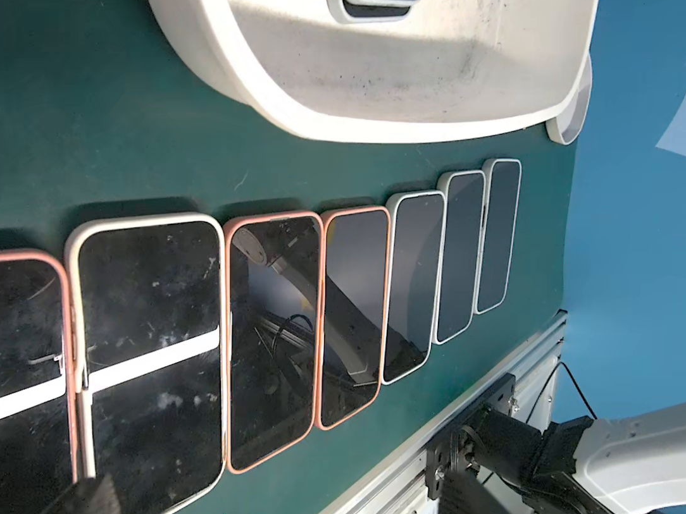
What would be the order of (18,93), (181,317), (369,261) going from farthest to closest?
1. (369,261)
2. (181,317)
3. (18,93)

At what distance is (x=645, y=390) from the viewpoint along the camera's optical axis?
712mm

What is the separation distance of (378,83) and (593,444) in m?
0.35

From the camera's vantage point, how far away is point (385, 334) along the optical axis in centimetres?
36.0

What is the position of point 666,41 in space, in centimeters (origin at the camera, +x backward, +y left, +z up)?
(-57.4, -39.0, 25.0)

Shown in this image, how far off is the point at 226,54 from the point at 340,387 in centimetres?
25.7

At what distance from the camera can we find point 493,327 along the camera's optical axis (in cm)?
54.3

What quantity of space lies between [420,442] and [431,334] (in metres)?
0.11

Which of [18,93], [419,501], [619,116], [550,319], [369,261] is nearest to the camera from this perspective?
[18,93]

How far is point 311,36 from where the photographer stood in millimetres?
239

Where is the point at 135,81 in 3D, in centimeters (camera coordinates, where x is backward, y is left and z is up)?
(-17.4, 9.2, 7.3)

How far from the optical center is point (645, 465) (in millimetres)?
369

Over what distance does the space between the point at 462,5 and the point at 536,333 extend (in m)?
0.47

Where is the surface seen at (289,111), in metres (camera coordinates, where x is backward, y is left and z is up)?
(-0.146, 0.019, 0.048)

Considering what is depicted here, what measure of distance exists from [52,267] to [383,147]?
0.756ft

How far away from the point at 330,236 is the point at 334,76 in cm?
9.5

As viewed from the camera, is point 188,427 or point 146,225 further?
point 188,427

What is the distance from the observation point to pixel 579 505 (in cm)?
43.9

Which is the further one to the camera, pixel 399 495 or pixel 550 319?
pixel 550 319

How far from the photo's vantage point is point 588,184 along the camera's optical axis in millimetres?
667

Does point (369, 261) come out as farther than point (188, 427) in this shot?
Yes

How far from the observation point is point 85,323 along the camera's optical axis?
0.17 m

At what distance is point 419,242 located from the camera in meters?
0.38
